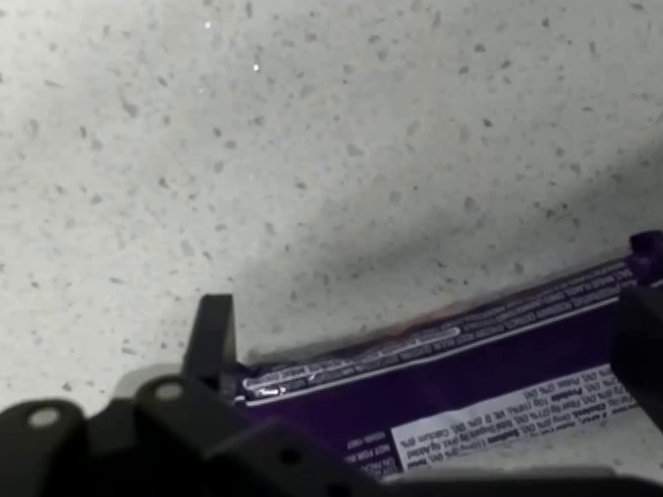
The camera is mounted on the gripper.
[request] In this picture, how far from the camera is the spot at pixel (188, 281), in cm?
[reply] roughly 18.9 centimeters
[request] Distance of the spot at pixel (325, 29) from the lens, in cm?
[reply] roughly 16.6 centimeters
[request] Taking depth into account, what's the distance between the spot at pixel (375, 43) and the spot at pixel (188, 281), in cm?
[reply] roughly 7.8 centimeters
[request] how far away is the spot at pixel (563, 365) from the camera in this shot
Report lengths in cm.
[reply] roughly 18.9 centimeters
